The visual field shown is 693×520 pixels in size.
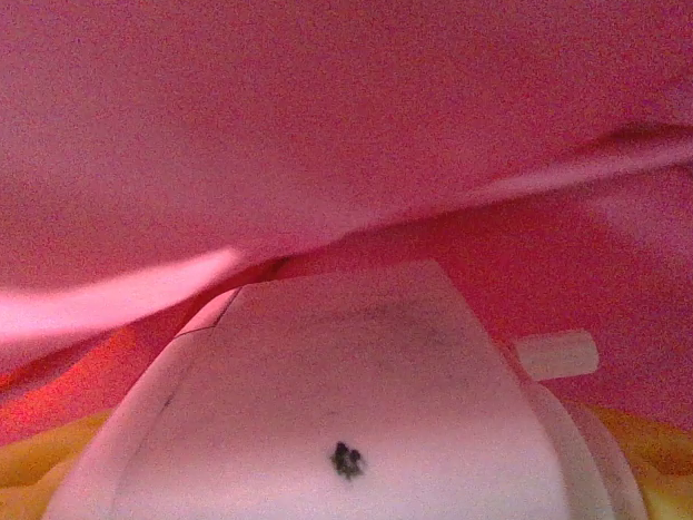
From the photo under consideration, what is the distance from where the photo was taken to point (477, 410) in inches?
2.47

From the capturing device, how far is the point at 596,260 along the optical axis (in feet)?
0.556

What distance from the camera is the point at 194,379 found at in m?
0.073

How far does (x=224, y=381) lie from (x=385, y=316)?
34mm

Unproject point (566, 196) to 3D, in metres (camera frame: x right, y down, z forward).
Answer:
(0.090, -0.026, 0.176)

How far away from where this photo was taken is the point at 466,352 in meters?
0.076

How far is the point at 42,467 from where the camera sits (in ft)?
0.221

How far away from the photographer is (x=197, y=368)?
0.076m

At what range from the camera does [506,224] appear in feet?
0.577

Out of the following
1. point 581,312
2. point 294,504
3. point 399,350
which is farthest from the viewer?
point 581,312

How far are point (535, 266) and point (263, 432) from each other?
14.2cm

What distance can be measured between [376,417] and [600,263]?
14.6 centimetres

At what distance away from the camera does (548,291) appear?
168 mm

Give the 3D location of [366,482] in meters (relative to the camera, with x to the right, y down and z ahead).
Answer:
(0.002, 0.027, 0.053)

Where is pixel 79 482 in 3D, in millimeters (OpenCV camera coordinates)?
(-38, 32, 63)

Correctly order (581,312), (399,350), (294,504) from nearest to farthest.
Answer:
(294,504), (399,350), (581,312)

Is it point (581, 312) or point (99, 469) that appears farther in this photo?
point (581, 312)

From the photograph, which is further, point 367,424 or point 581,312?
point 581,312

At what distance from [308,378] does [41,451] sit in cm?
4.4

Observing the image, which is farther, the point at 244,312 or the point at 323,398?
the point at 244,312

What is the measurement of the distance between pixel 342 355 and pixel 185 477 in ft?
0.098

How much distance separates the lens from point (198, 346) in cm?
8.3
